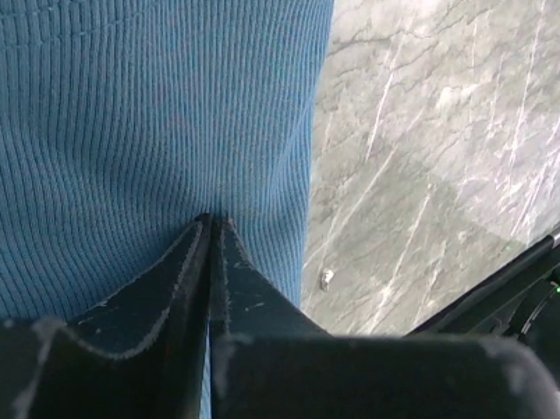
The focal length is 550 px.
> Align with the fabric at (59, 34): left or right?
left
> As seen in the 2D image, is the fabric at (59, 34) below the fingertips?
no
